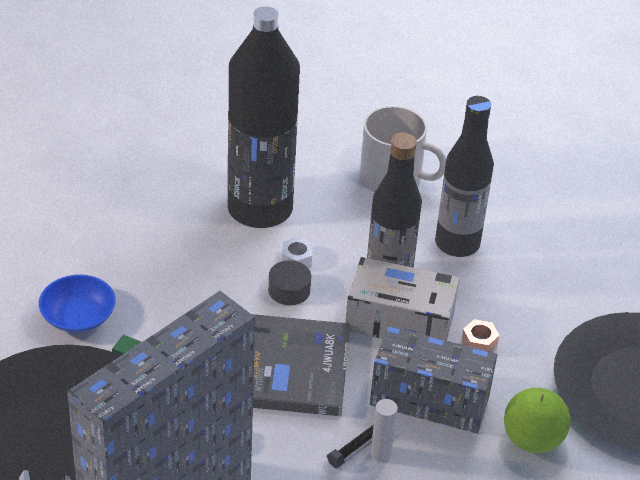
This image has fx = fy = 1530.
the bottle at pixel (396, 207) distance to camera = 6.0ft
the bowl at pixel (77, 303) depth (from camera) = 6.2ft
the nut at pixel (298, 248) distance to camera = 6.5ft
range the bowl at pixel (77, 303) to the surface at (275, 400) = 1.0ft
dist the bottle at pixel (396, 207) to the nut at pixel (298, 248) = 0.6ft
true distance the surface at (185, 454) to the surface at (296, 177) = 2.0ft
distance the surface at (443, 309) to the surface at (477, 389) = 0.5ft
